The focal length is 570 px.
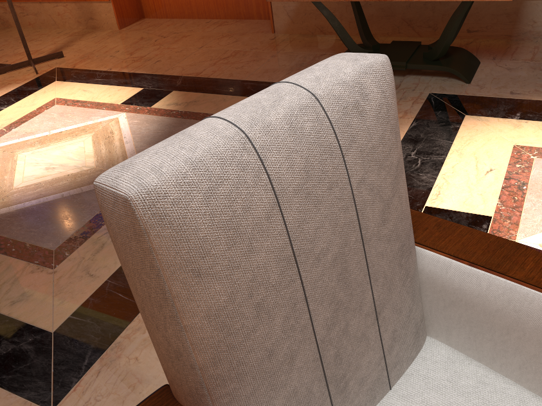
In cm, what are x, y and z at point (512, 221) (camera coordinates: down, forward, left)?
(7, 206, -86)

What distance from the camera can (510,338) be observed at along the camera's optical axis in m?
1.06

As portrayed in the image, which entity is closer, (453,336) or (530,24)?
(453,336)

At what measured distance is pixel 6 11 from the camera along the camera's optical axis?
543 centimetres

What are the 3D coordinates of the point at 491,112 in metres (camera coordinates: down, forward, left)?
(-0.44, 2.77, -1.07)

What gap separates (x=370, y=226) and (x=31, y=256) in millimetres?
1719

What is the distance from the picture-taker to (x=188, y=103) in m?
3.35

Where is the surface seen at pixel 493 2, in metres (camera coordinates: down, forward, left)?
(-1.23, 3.45, -1.36)

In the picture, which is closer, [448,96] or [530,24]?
[448,96]

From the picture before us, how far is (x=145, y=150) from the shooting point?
2.57ft

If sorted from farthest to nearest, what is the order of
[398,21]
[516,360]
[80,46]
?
[80,46] > [398,21] > [516,360]

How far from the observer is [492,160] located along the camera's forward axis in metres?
2.41

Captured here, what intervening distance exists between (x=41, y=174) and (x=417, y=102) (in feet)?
6.42

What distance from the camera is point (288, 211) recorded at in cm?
83

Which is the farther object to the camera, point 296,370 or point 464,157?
point 464,157

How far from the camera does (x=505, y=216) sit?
2095mm

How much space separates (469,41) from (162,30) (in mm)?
2479

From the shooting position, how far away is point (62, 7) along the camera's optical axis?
5.07 metres

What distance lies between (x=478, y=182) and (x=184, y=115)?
5.41ft

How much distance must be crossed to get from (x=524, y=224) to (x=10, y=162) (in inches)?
97.7

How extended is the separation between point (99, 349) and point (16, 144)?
5.97 feet

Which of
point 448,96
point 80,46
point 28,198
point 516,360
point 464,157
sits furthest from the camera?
point 80,46

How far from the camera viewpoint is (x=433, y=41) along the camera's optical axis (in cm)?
367
